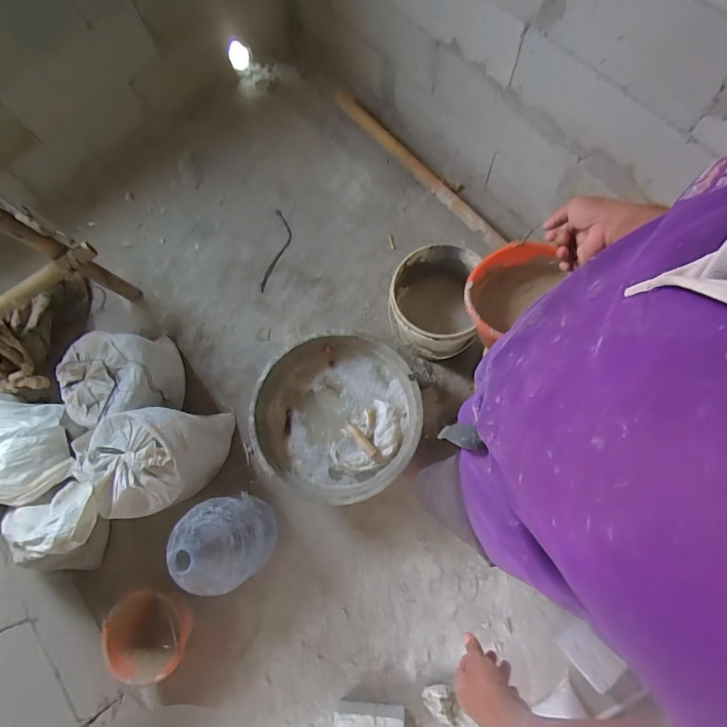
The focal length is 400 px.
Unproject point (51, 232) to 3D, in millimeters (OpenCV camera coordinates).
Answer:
(-857, -360, 1090)

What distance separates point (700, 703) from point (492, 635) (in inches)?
47.97

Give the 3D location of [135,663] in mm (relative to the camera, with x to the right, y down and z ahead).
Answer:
(-601, 792, 1046)

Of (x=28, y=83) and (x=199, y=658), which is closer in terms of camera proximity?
(x=199, y=658)

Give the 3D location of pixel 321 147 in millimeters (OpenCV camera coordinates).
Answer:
(-165, -856, 1576)

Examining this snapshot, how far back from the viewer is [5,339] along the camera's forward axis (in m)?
1.200

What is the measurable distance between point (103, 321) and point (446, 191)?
1.349 m

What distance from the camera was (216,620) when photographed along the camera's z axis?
113.8 centimetres

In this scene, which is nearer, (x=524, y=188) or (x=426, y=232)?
(x=524, y=188)

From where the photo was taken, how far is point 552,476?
21.4 centimetres

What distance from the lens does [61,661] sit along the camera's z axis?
3.225 feet

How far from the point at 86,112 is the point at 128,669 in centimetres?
175.9

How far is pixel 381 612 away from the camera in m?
1.162

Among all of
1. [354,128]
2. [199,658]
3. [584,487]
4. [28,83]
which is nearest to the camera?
[584,487]

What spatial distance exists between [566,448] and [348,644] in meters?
1.208

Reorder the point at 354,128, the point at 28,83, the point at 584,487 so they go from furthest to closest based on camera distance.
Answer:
the point at 354,128, the point at 28,83, the point at 584,487

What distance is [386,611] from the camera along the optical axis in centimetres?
116.3

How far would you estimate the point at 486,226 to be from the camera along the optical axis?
1.360 meters

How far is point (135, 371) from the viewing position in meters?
1.079

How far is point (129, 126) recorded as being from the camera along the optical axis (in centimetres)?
151.6

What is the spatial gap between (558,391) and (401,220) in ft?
4.474

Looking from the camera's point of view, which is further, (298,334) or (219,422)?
(298,334)

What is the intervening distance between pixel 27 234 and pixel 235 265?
603 mm
